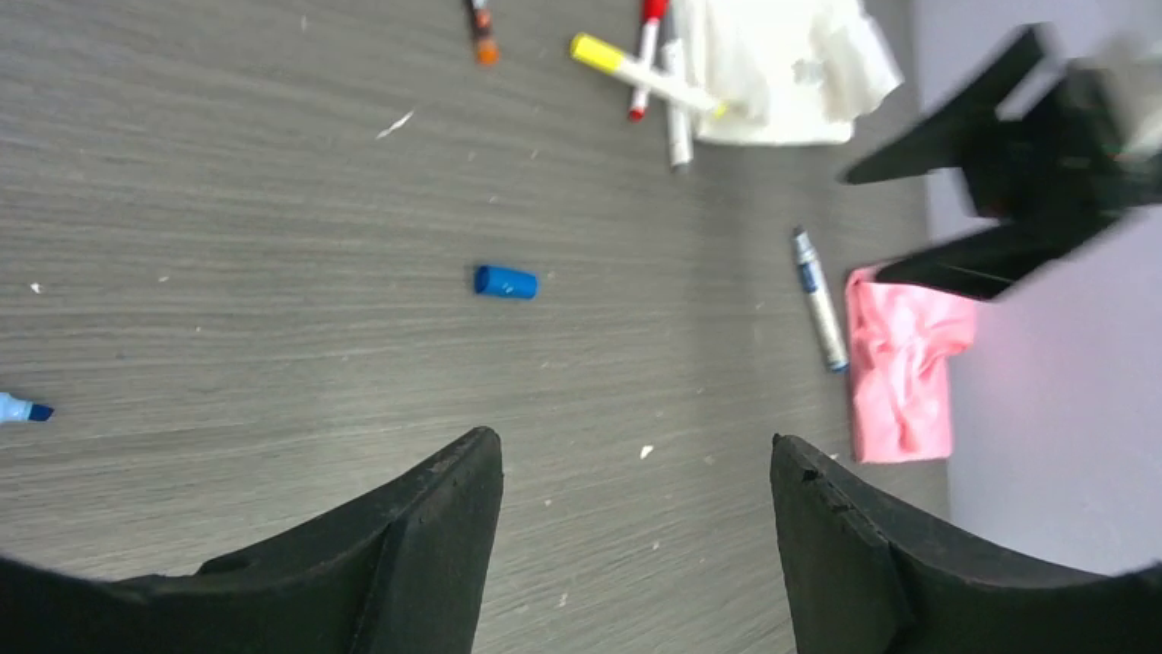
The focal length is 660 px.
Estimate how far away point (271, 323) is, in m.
0.278
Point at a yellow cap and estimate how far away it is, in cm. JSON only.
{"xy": [593, 52], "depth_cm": 40.5}
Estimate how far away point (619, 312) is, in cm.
42.3
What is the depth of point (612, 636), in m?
0.403
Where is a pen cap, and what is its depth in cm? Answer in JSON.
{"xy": [504, 283], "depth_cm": 34.6}
